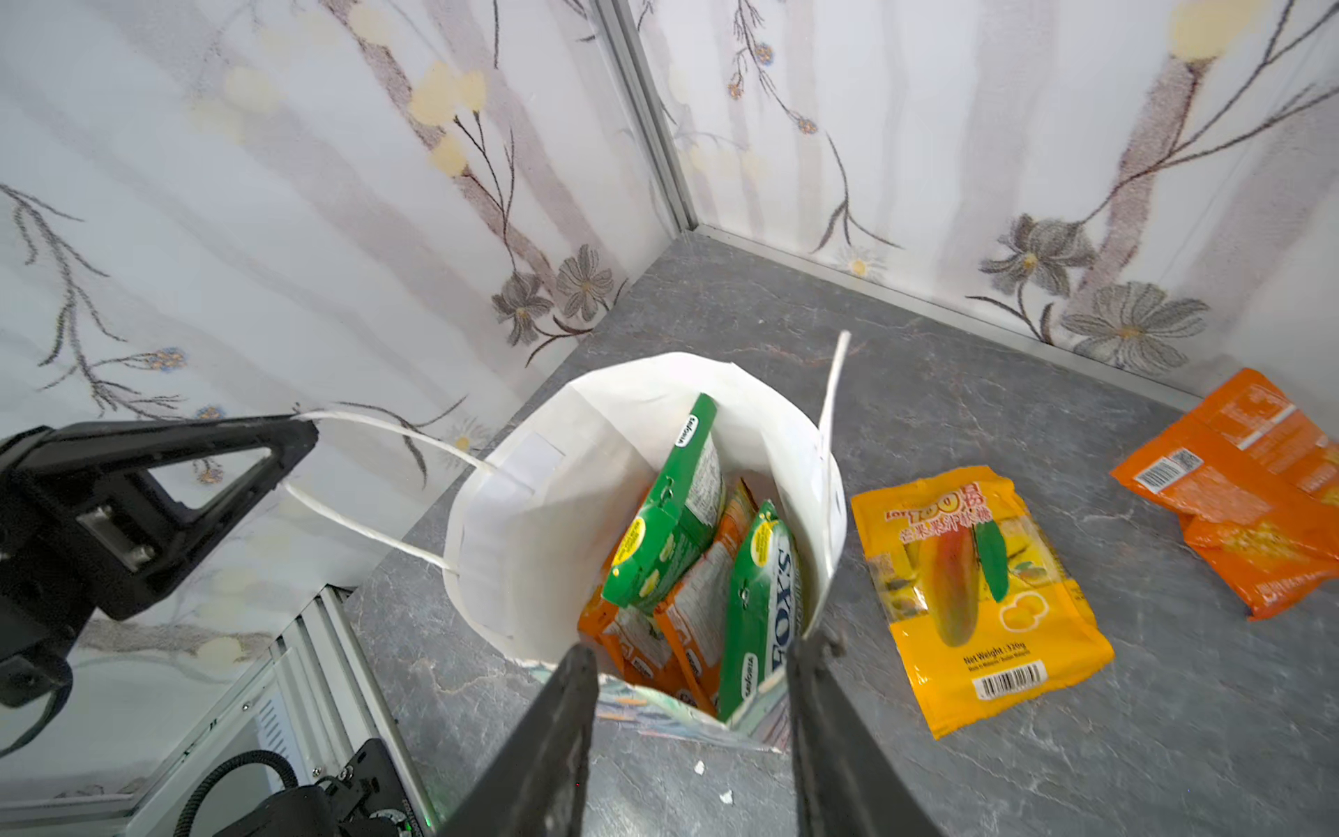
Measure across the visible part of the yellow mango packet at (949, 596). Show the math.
Real size ≈ 13.1 cm
Edges: (890, 620), (1054, 555)
Size in pixels = √((1054 - 890)² + (620 - 555)²) = 176 px
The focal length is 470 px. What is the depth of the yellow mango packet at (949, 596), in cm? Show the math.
Distance from the camera = focal length × real size / size in pixels = 470 × 13.1 / 176 = 35.0 cm
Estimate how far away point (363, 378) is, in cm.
55.2
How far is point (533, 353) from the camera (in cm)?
69.8
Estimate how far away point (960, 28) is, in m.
0.379
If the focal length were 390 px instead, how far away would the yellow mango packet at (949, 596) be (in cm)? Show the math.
Distance from the camera = focal length × real size / size in pixels = 390 × 13.1 / 176 = 29.0 cm
